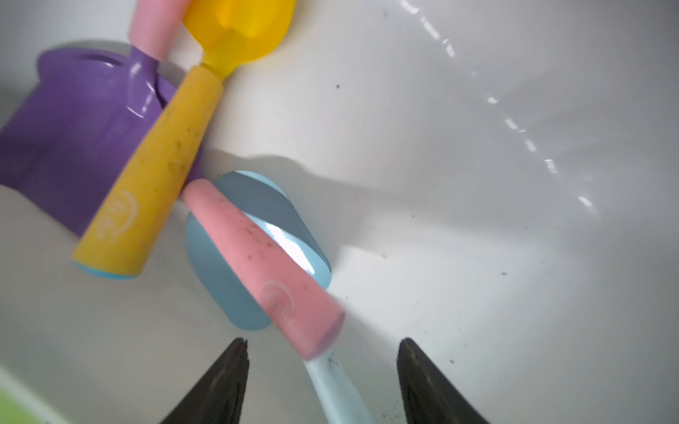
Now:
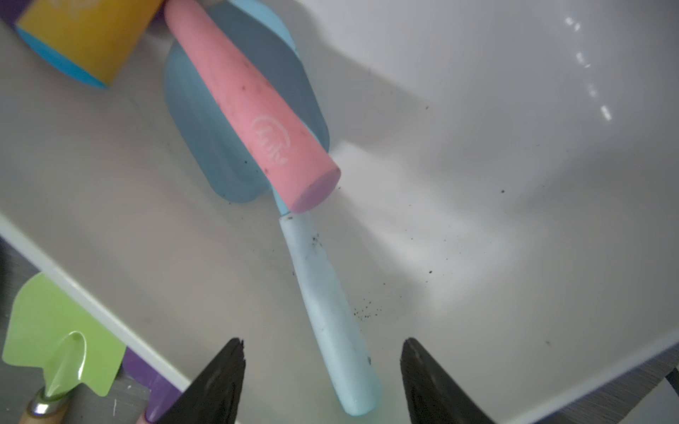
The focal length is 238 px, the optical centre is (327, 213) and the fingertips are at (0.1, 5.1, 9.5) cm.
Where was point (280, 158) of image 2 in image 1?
[288, 320]
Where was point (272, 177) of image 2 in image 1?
[285, 334]
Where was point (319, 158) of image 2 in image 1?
[323, 310]
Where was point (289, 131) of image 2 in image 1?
[292, 290]
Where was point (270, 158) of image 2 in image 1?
[279, 319]
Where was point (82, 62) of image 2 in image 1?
[120, 270]
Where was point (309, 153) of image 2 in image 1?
[313, 308]
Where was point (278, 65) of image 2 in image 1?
[272, 209]
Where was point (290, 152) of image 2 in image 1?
[295, 313]
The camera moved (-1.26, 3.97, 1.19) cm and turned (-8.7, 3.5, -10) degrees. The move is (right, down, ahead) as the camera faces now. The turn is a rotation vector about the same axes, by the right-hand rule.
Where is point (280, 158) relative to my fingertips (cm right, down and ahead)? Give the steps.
In image 1: (288, 320)
Lens distortion: small, but non-square pixels can throw off triangulation
Depth ≈ 9.4 cm
Right of the camera ≈ -1.8 cm
Down from the camera ≈ -2.0 cm
From the fingertips = (right, down, depth) − fingertips = (-1.8, -2.0, 9.4) − (0.1, 5.1, 9.5) = (-1.9, -7.1, -0.1) cm
Between the fingers? no
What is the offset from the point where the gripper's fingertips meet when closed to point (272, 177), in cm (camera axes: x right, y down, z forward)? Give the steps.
In image 1: (285, 334)
Lens distortion: small, but non-square pixels can throw off triangulation
Depth ≈ 9.7 cm
Right of the camera = (x − centre x) × depth / focal length = (272 − 327) × 9.7 / 238 = -2.2 cm
Down from the camera = (y − centre y) × depth / focal length = (177 − 213) × 9.7 / 238 = -1.5 cm
From the fingertips = (right, down, depth) − fingertips = (-2.2, -1.5, 9.7) − (0.1, 5.1, 9.5) = (-2.3, -6.6, 0.2) cm
Between the fingers? no
